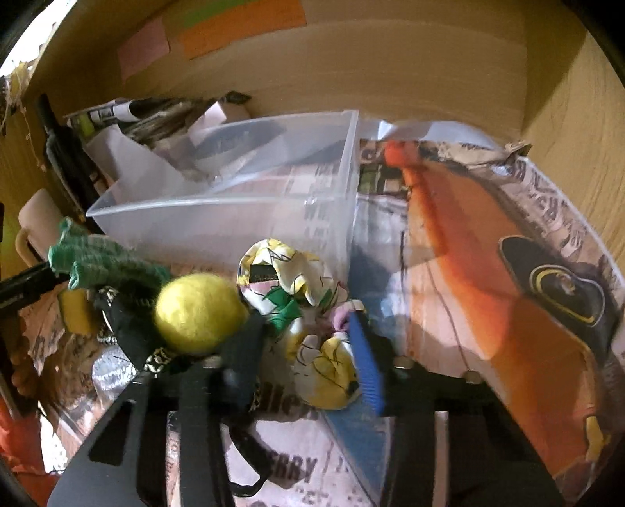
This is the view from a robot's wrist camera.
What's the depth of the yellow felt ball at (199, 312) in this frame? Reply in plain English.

Estimated at 10.0 cm.

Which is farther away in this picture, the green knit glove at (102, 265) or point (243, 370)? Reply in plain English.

The green knit glove at (102, 265) is more distant.

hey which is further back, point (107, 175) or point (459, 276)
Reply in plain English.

It would be point (107, 175).

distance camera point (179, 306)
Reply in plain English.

I'd say 10.0 cm.

